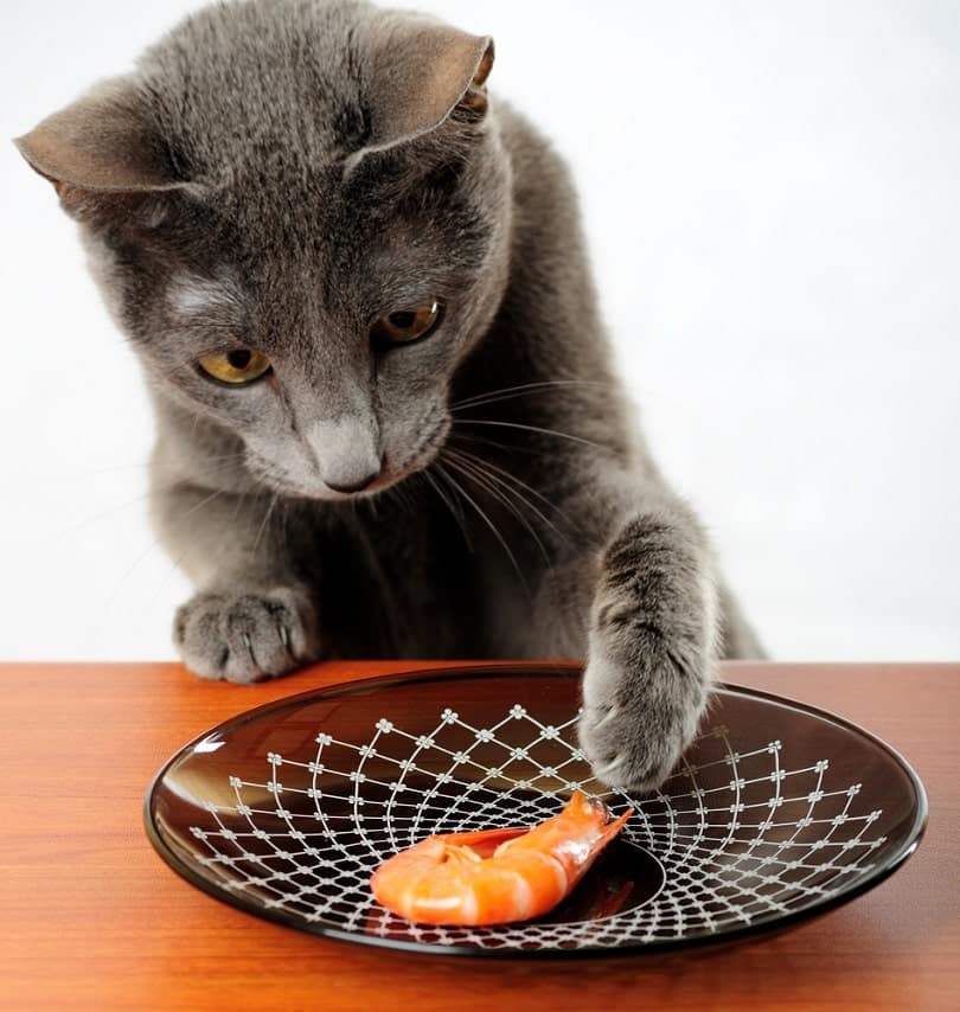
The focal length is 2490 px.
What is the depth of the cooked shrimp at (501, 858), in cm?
45.7
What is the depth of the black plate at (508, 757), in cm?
48.8
